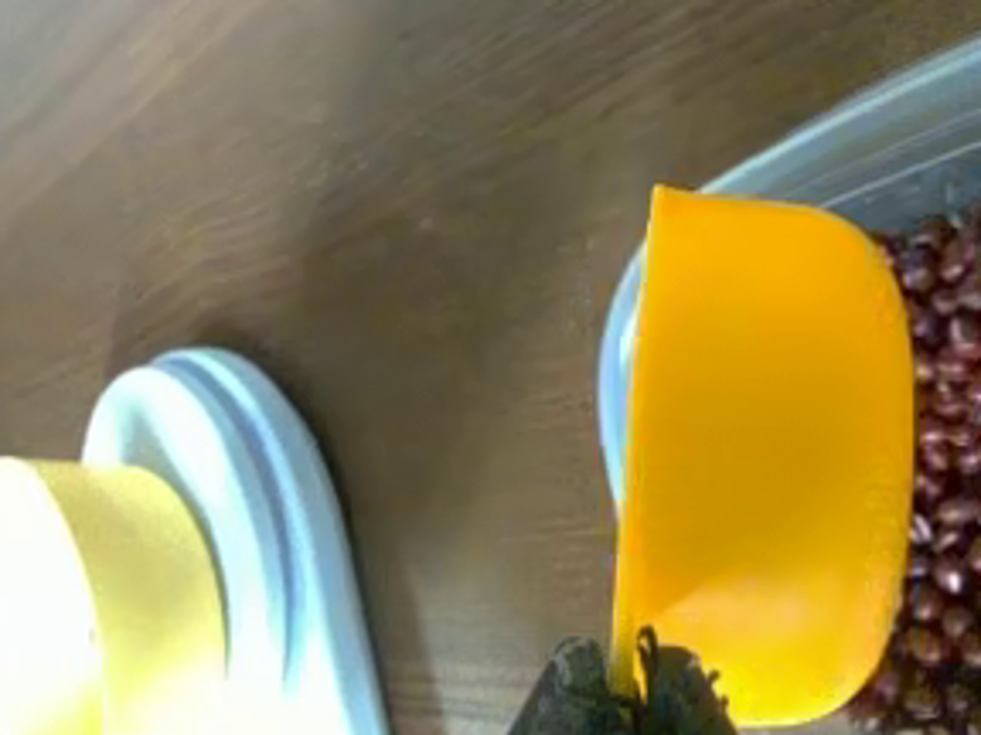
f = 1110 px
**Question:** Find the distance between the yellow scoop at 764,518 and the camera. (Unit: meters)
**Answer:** About 0.111 meters.

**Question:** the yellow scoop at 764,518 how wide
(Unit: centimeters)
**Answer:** My estimate is 3.1 centimeters.

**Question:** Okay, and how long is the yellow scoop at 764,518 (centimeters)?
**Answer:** My estimate is 5.6 centimeters.

